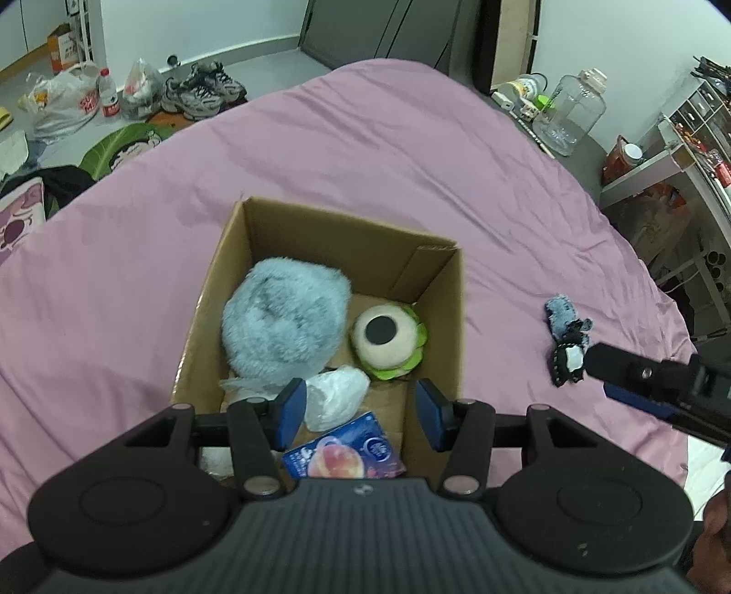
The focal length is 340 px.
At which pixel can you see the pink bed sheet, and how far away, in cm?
[366,160], 36.9 cm

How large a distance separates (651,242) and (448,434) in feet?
3.233

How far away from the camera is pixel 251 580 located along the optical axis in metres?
0.036

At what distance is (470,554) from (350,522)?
2.1 centimetres

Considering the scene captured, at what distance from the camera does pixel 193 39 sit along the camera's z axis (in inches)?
34.10

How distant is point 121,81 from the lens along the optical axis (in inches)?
29.78

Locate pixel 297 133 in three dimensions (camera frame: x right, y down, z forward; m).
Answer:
(-0.078, -0.202, 0.362)

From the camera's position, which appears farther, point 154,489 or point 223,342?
point 223,342

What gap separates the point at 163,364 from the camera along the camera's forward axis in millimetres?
229

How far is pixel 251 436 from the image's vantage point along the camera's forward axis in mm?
77

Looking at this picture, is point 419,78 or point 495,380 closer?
point 495,380

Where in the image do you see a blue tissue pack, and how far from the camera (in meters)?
(343,455), 0.212 meters

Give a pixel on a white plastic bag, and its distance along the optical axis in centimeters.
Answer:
(336, 398), 21.1 centimeters

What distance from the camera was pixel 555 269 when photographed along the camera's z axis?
15.38 inches

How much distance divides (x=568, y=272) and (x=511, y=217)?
10.8 cm

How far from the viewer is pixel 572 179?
490mm

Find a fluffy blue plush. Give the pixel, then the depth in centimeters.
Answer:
[283, 320], 20.6 centimeters

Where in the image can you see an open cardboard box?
(439, 279)

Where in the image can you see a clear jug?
(571,114)

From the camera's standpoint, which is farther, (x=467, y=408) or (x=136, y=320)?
(x=136, y=320)

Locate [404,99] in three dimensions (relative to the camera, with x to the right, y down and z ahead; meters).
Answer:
(0.064, -0.313, 0.450)

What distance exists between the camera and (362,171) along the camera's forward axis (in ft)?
1.182

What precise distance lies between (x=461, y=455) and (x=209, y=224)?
0.293 meters
